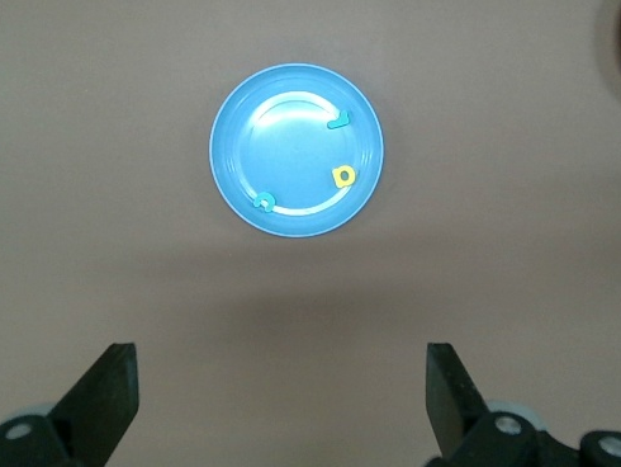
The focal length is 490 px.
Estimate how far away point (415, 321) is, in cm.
59.6
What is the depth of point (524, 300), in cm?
59.8
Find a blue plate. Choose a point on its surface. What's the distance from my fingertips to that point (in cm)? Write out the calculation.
Where the fingertips would meet: pixel (283, 353), depth: about 16.4 cm
Blue plate: pixel (298, 142), depth: about 57.9 cm
Forward = object depth - fingertip depth = 57.9 - 16.4 = 41.5 cm
Right of the fingertips: about -0.8 cm
Down from the fingertips: about -9.2 cm
Distance = sqrt(forward^2 + right^2 + down^2) = sqrt(41.5^2 + (-0.8)^2 + (-9.2)^2) = 42.5 cm
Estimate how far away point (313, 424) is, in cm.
59.9
